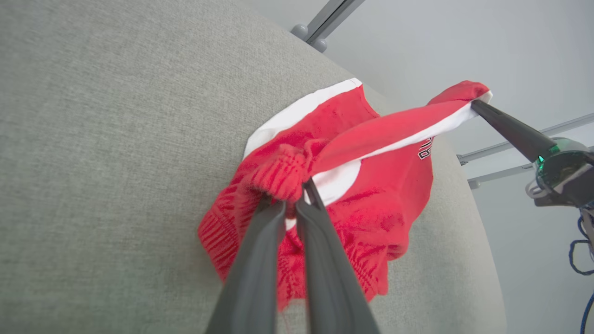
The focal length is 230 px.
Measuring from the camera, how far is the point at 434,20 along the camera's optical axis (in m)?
0.543

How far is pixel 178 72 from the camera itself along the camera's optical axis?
170 mm

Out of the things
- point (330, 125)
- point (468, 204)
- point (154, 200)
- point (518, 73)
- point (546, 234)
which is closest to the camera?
point (154, 200)

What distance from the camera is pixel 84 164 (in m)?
0.118

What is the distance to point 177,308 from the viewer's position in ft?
0.400

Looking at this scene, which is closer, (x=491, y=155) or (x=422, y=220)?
(x=422, y=220)

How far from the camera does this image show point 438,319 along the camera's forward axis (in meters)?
0.270

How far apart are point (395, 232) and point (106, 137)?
0.713ft

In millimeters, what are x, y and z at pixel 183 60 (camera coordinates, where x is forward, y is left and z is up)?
(177, 89, 81)

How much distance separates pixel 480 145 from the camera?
42.01 inches

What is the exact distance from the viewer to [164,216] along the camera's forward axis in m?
0.132

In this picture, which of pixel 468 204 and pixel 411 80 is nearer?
pixel 468 204

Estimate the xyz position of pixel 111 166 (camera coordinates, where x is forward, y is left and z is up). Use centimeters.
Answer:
(12.4, 10.3, -0.2)

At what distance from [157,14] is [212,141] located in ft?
0.393

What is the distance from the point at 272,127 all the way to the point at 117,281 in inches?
5.73

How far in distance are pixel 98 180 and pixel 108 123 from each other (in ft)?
0.114

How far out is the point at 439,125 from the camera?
21.3cm

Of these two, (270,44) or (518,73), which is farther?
(518,73)

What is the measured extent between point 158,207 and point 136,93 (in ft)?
0.253

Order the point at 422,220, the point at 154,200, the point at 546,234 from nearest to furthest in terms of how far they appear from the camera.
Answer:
the point at 154,200, the point at 422,220, the point at 546,234

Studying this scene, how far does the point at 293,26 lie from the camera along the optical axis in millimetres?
571

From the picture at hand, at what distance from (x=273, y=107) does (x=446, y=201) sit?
36.2cm

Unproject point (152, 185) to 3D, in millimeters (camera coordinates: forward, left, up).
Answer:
(134, 85, -14)
